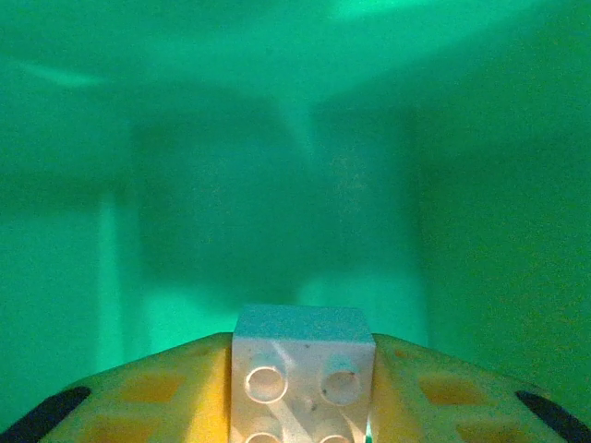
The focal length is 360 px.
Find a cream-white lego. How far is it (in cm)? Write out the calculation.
Location: (302, 365)
Edges: (231, 373), (372, 375)
Apparent size = sqrt((372 - 231)**2 + (375 - 373)**2) = 141 px
Physical size ~ 3.2 cm
Distance = focal length * physical size / apparent size = 360 * 3.2 / 141 = 8.2 cm
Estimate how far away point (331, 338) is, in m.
0.082
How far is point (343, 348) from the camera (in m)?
0.081
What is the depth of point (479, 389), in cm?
6.4
